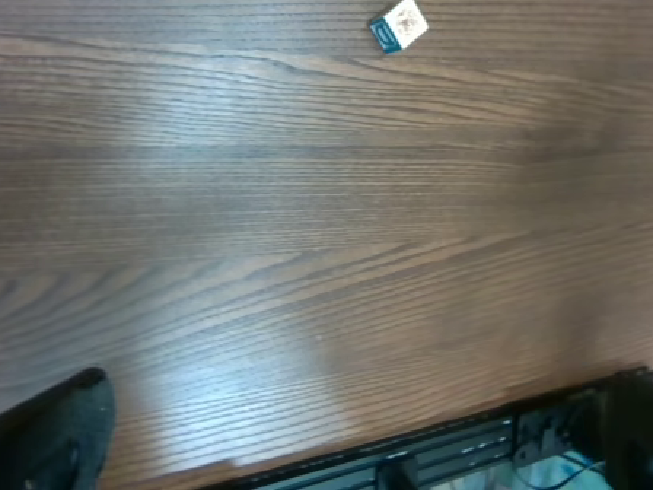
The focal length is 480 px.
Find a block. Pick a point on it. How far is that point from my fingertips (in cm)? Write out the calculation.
Where the fingertips would meet: pixel (346, 396), depth: about 9.5 cm
Block: pixel (398, 25), depth: about 37.5 cm
Forward = object depth - fingertip depth = 37.5 - 9.5 = 28.0 cm
Right of the fingertips: about 3.9 cm
Down from the fingertips: about -19.5 cm
Straight-line distance = sqrt(forward^2 + right^2 + down^2) = sqrt(28.0^2 + 3.9^2 + (-19.5)^2) = 34.3 cm
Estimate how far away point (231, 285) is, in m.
0.392
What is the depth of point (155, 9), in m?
0.332
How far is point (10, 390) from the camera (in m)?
0.339
